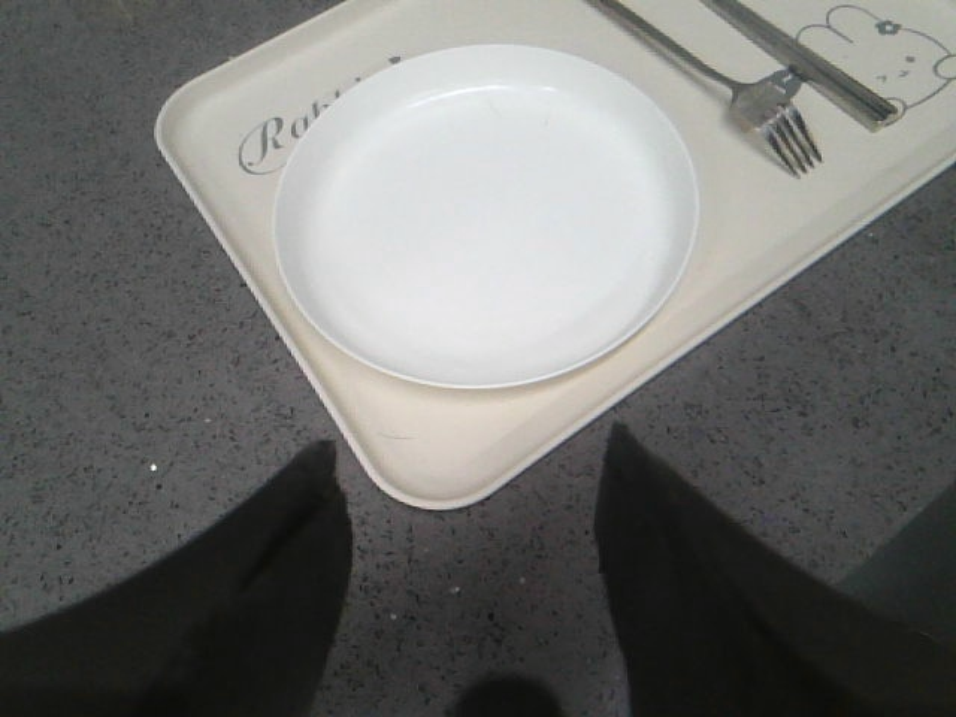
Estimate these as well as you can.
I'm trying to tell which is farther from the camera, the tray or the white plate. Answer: the white plate
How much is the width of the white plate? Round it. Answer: 18 cm
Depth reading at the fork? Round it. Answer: 34 cm
